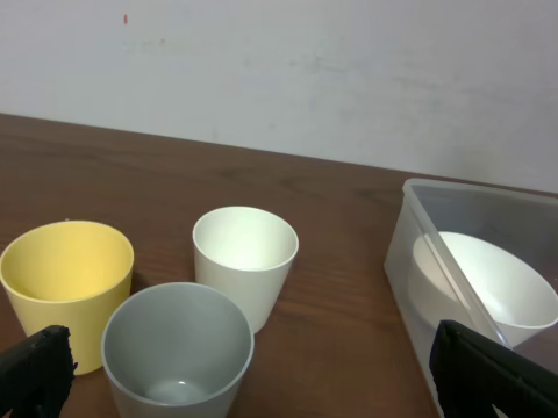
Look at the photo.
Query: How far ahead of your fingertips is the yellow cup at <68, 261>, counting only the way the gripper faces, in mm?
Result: 154 millimetres from the fingertips.
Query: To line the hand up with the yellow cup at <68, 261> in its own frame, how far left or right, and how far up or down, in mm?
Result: Move 127 millimetres left and 80 millimetres down.
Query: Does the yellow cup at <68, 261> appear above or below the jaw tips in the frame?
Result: In the frame, the yellow cup at <68, 261> is above the jaw tips.
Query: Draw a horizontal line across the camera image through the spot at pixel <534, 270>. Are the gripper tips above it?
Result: No.
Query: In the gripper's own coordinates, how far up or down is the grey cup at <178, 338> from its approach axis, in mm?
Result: The up/down offset of the grey cup at <178, 338> from the tool axis, in the tool frame, is 108 millimetres down.
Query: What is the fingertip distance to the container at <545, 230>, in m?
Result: The container at <545, 230> is 0.40 metres away.
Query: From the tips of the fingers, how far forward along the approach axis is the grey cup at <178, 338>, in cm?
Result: About 11 centimetres.
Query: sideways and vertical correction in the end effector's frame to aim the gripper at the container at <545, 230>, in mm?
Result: The gripper should go 292 millimetres right and 105 millimetres down.
